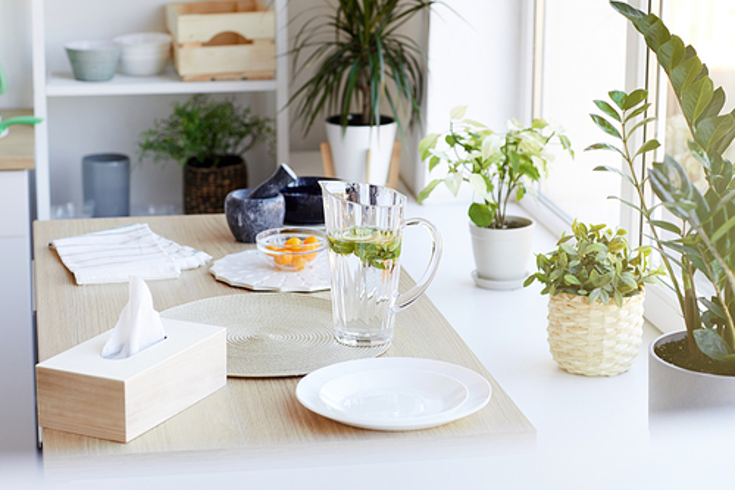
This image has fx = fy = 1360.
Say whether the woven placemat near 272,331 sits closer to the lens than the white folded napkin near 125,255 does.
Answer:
Yes.
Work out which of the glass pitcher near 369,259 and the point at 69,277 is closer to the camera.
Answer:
The glass pitcher near 369,259.
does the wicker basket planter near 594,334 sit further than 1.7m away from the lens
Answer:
Yes.
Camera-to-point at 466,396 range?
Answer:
1.84m.
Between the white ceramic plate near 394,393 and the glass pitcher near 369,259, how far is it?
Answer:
0.22m.
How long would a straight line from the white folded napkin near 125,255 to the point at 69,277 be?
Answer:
0.13m.
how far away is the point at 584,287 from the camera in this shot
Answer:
2.33m.
